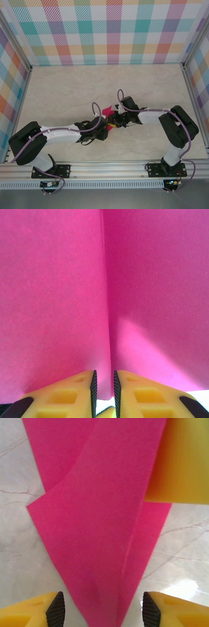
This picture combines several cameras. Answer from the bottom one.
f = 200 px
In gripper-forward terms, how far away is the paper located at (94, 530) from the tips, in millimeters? 15mm
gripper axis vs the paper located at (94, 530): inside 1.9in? yes
